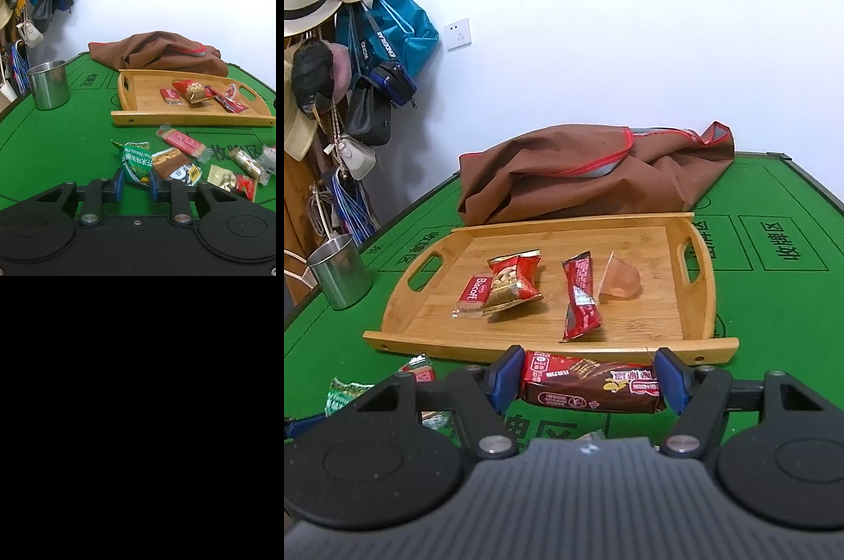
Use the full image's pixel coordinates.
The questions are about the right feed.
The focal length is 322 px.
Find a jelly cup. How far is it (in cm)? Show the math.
Position in the image: (621, 282)
Edge pixels: (617, 299), (628, 264)
Span in the image = √((628 - 617)² + (299 - 264)²) = 37 px
Actual span ≈ 3.7 cm
Distance from the camera = focal length × actual span / span in the image = 322 × 3.7 / 37 = 32.2 cm
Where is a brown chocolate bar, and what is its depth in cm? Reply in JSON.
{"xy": [590, 384], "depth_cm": 12.4}
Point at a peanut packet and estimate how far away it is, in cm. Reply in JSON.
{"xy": [513, 280], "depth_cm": 31.6}
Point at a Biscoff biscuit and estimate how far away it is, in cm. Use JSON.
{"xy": [474, 295], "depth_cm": 34.7}
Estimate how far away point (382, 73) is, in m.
0.571
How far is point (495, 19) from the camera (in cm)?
67.4
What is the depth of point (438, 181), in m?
1.007
